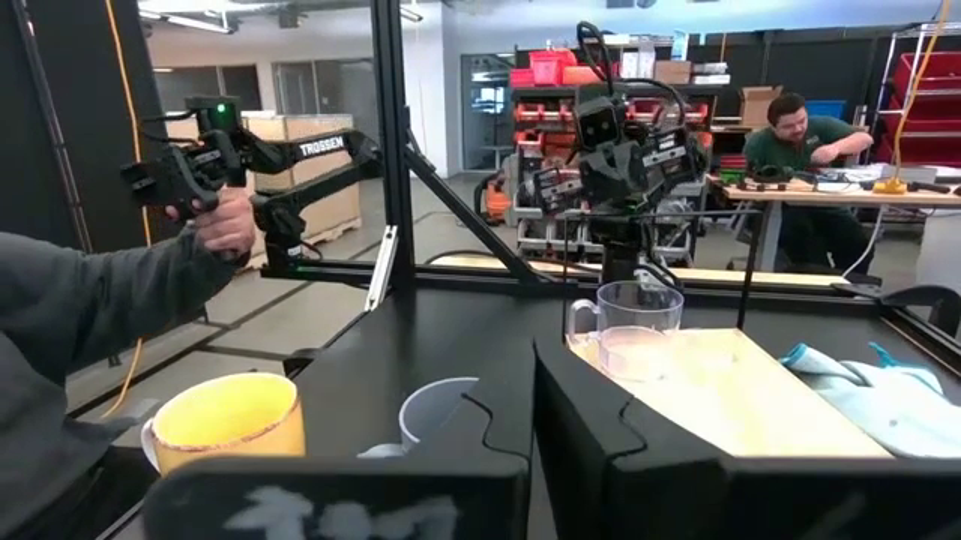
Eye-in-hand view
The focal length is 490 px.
What does the arm have to do, in the gripper's frame, to bring its fingertips to the orange mug?
Options: 18.1 centimeters to the right, then 15.3 centimeters up, then 18.4 centimeters forward | 18.1 centimeters to the right, then 15.3 centimeters down, then 18.4 centimeters forward | 18.1 centimeters to the left, then 15.3 centimeters down, then 18.4 centimeters forward | 18.1 centimeters to the left, then 15.3 centimeters up, then 18.4 centimeters forward
18.1 centimeters to the left, then 15.3 centimeters down, then 18.4 centimeters forward
